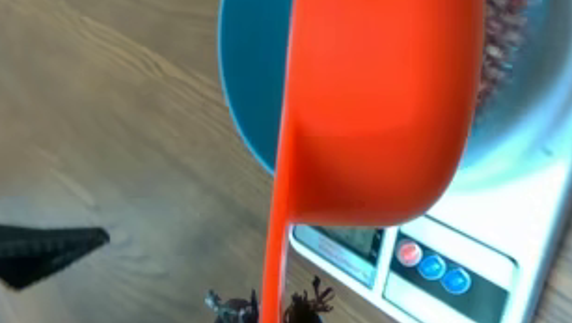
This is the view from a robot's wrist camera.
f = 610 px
Q: The point at <13, 0> is it farther from camera than the point at <34, 312>? Answer in JSON.
A: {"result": true}
Q: How far would I have to move to get from the point at <34, 312> to the point at <187, 314> in a straight line (mm)? Answer in JSON.
A: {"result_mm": 289}
Q: distance from camera to the point at <552, 221> (mm)? Answer in JSON.
A: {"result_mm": 265}
